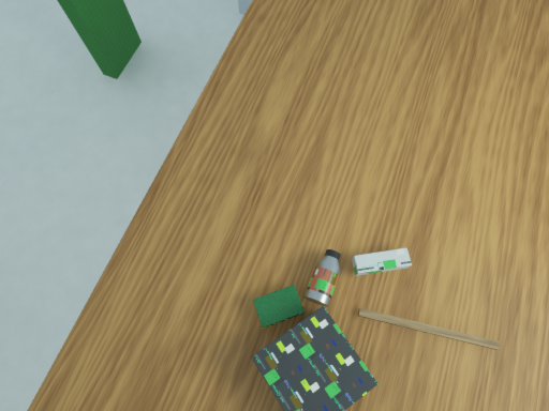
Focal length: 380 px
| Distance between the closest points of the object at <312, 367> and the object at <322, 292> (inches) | 0.3 |
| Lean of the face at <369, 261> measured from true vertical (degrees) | 90 |
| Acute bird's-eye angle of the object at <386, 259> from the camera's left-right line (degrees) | 9 |
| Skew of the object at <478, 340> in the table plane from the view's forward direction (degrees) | 76 |
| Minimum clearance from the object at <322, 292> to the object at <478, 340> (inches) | 2.4 |
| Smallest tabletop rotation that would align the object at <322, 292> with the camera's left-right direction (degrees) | 68 |
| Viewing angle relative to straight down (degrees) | 21 |
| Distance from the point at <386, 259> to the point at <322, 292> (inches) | 5.9 |
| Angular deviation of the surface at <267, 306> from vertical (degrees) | 90 |
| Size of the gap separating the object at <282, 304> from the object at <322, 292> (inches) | 0.4 |
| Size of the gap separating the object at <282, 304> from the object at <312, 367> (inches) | 0.4 |
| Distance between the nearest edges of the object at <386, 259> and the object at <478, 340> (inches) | 2.5 |
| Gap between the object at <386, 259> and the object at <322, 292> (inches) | 1.0 |
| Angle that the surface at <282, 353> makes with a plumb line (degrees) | 90 |
